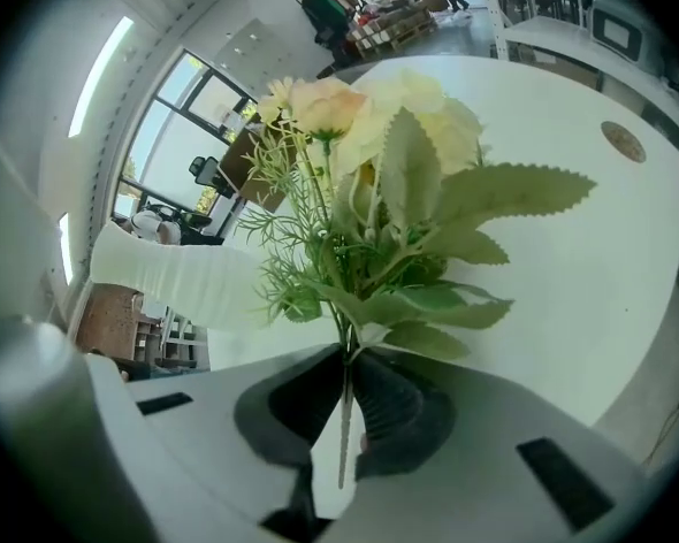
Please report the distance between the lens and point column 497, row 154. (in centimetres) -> ~11.5 centimetres
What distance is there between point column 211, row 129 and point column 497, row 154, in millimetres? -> ~3933 millimetres
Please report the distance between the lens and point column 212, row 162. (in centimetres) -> ~212.4 centimetres
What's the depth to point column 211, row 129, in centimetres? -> ~211.0 centimetres
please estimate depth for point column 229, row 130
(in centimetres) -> ~228.8 centimetres
